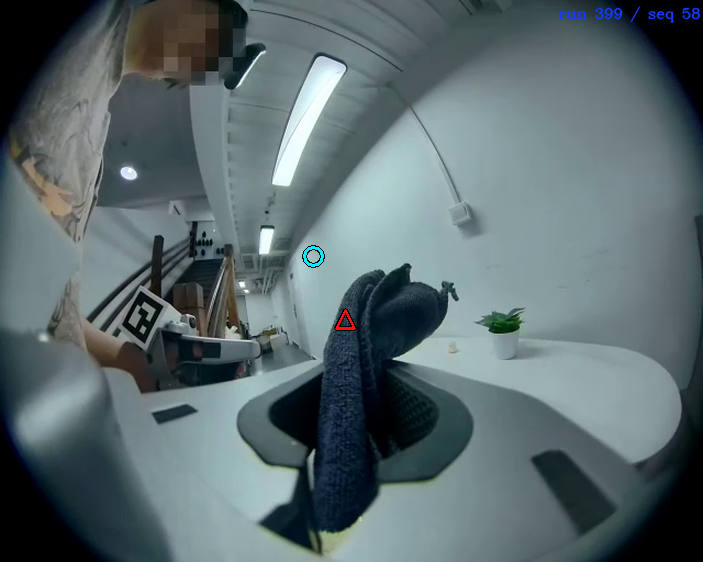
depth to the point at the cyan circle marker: 2.36m
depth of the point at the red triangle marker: 0.09m
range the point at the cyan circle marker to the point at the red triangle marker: 2.37m
